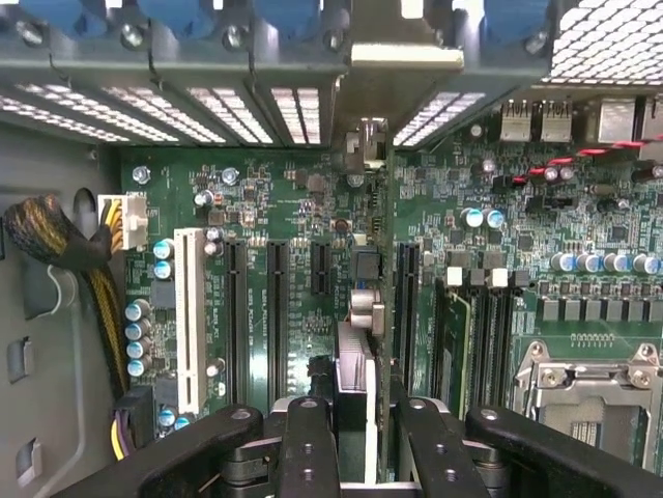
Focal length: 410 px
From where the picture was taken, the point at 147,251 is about 0.193 m away.
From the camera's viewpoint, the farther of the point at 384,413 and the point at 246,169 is the point at 246,169.
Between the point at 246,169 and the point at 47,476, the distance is 0.147 m.
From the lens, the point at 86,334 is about 0.177 m away.
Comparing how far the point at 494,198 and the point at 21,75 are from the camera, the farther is the point at 494,198.
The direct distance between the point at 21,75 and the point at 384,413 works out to 0.123 m.
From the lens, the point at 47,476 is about 0.154 m away.
